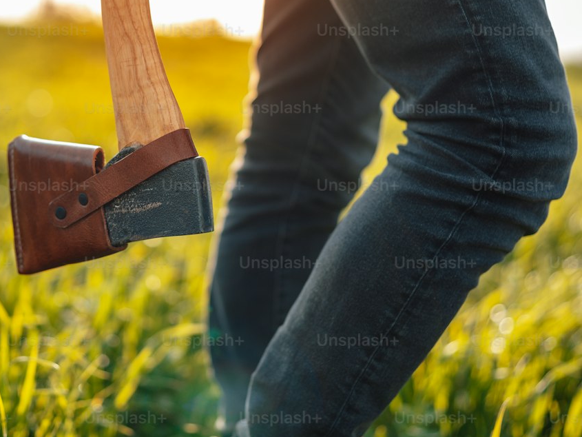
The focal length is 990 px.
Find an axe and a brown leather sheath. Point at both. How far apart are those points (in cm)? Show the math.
Axe: pixel (144, 129), depth ≈ 88.6 cm
Brown leather sheath: pixel (76, 196), depth ≈ 89.7 cm
Difference across the image ≈ 8.7 cm
Depth difference = 89.7 - 88.6 = 1.1 cm
Straight-line distance = √(difference across the image² + depth difference²) = √(8.7² + 1.1²) = 8.8 cm
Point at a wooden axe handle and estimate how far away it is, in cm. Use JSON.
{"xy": [132, 18], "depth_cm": 90.1}
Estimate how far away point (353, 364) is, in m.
0.874
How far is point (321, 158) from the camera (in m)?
1.218
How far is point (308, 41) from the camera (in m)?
1.176
